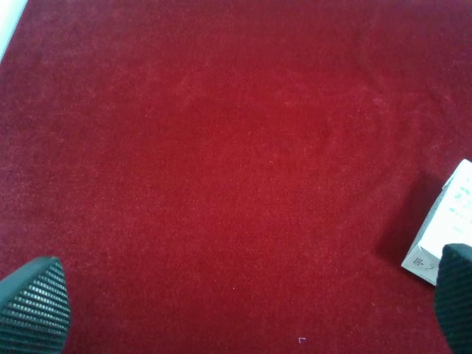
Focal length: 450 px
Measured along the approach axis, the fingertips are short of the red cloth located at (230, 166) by 0.31m.
